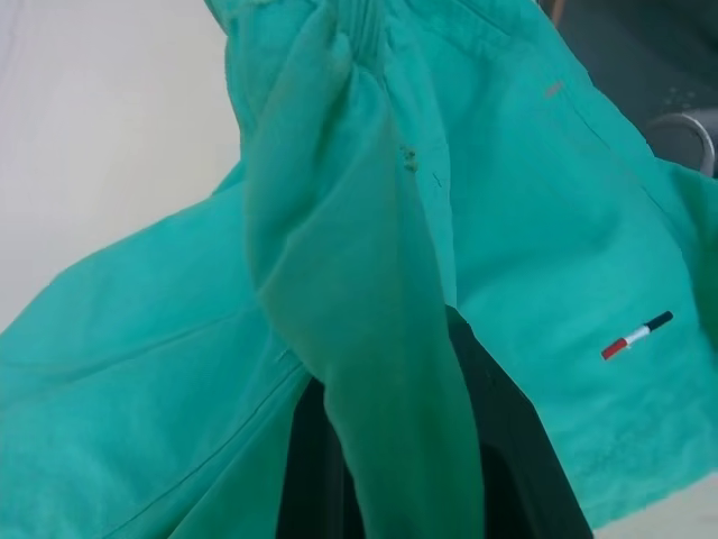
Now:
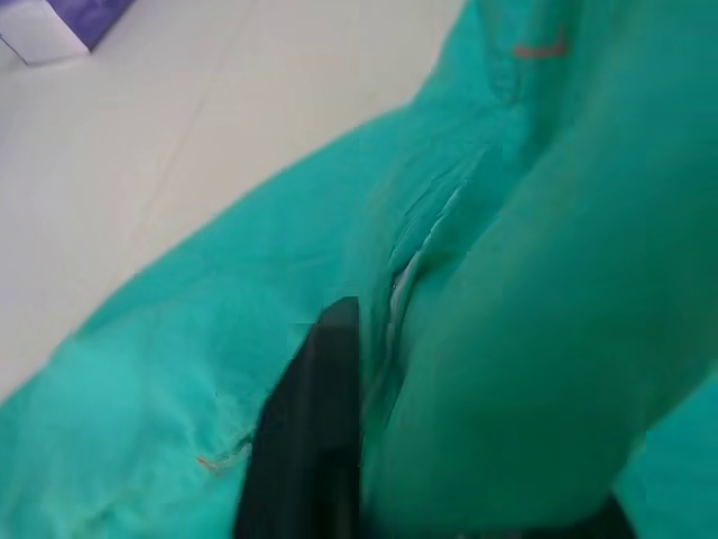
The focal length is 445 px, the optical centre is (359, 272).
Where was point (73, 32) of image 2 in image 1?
out of view
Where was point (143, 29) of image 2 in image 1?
out of view
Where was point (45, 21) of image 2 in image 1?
out of view
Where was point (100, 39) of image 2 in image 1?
out of view
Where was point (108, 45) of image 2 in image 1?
out of view
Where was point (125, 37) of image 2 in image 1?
out of view
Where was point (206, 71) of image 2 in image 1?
out of view
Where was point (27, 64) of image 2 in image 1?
out of view
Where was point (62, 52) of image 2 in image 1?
out of view
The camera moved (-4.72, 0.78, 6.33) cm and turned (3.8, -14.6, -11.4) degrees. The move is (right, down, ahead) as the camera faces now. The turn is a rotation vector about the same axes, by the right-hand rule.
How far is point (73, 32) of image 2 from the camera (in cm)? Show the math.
Match in image 1: out of view, so can't triangulate
Depth: about 39.4 cm
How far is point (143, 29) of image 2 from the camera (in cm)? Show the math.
Match in image 1: out of view, so can't triangulate
Depth: about 37.5 cm
